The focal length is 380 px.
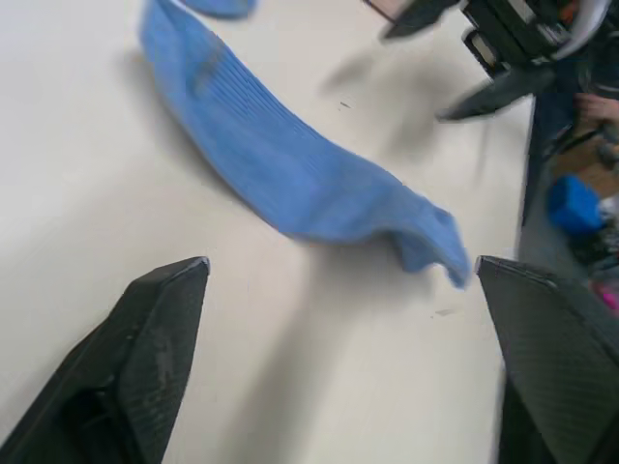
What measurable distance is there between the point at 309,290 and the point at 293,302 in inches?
0.42

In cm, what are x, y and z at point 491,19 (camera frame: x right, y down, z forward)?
(11.1, -12.7, 23.0)

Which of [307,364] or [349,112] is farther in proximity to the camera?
[349,112]

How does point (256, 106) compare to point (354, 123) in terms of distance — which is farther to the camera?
point (354, 123)

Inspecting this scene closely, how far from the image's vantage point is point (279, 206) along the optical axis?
18.5 centimetres

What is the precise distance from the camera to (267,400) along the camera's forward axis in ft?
0.456

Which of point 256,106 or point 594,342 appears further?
point 256,106

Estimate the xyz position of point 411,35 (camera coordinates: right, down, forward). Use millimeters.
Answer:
(63, -120, 235)

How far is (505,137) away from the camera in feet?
1.267

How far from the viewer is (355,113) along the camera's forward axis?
0.882ft

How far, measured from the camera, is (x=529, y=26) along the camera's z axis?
0.721 feet

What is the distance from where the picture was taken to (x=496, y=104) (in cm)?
21.5

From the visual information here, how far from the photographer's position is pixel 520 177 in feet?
1.175

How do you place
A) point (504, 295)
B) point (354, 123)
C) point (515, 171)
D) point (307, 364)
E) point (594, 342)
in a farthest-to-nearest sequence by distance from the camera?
point (515, 171) → point (354, 123) → point (307, 364) → point (504, 295) → point (594, 342)

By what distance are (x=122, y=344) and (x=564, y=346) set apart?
0.243 feet

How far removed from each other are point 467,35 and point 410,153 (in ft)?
0.269

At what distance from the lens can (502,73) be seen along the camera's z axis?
0.235 m

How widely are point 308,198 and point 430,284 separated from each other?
85mm

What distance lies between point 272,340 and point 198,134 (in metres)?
0.096

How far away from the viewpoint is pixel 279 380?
5.72 inches

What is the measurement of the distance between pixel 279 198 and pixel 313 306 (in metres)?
0.054

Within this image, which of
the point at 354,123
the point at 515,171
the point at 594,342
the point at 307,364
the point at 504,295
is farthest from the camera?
the point at 515,171

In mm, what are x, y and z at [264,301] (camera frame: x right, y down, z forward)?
(-18, 29, 160)
